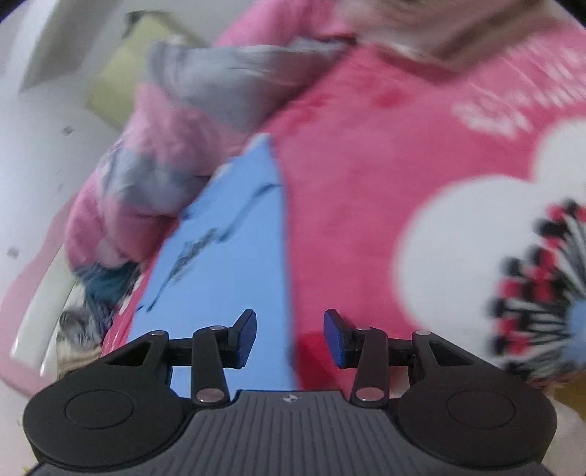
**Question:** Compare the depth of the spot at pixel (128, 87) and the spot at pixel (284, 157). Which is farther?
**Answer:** The spot at pixel (128, 87).

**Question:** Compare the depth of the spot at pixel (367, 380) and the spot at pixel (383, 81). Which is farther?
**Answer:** The spot at pixel (383, 81).

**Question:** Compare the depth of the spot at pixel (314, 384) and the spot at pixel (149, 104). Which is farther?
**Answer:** The spot at pixel (149, 104).

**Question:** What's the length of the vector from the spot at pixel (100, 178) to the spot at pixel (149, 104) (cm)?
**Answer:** Approximately 25.3 cm.

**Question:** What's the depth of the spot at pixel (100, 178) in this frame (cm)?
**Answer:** Approximately 61.8 cm.

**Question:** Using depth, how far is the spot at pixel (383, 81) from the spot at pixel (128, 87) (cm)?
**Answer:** Approximately 234.6 cm.

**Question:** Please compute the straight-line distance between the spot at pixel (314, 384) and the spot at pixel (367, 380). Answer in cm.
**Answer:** Approximately 10.1 cm.

